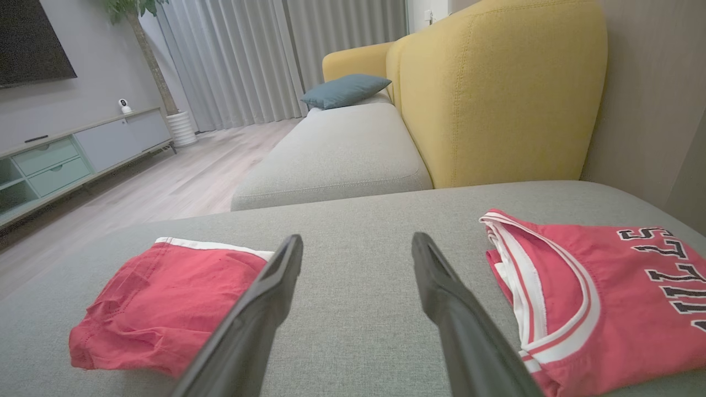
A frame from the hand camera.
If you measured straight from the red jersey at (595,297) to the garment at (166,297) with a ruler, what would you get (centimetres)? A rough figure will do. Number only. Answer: 39
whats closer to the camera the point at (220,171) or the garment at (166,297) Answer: garment at (166,297)
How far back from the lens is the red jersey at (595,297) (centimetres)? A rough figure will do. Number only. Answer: 23
